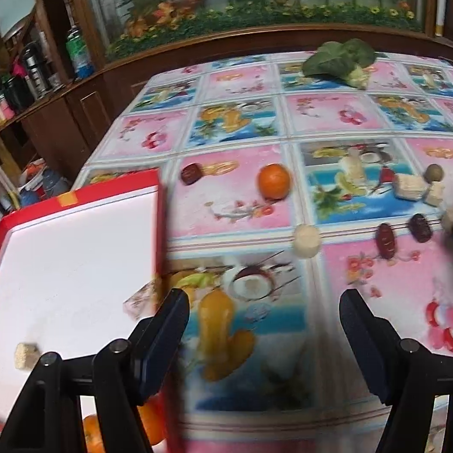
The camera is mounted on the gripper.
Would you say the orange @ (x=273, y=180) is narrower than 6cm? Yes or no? Yes
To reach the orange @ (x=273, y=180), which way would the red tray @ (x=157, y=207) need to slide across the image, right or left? Right
